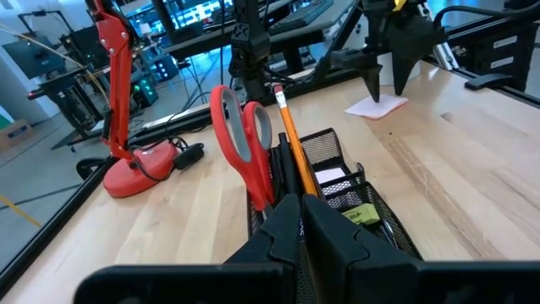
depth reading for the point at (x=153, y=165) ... 19 inches
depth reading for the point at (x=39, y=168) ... 144 inches
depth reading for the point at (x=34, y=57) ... 131 inches
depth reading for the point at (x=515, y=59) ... 23 inches
